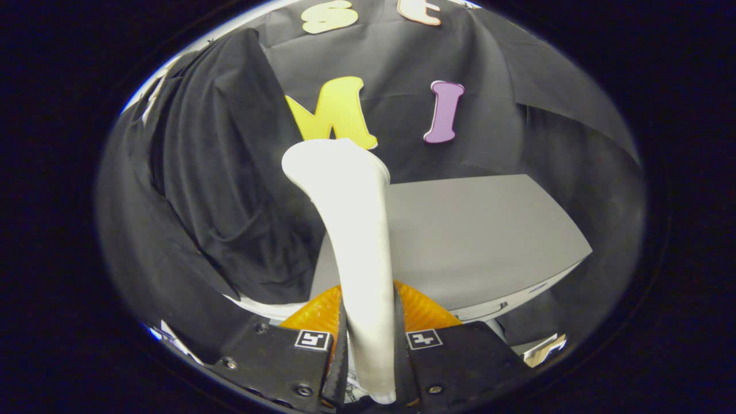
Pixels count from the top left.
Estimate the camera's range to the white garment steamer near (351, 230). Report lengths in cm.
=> 12.3 centimeters
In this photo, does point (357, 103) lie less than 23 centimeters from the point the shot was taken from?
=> no
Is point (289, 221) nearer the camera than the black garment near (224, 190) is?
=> no
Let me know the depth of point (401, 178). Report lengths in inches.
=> 28.6 inches
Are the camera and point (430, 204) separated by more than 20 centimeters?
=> yes
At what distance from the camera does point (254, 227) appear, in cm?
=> 19.7 centimeters
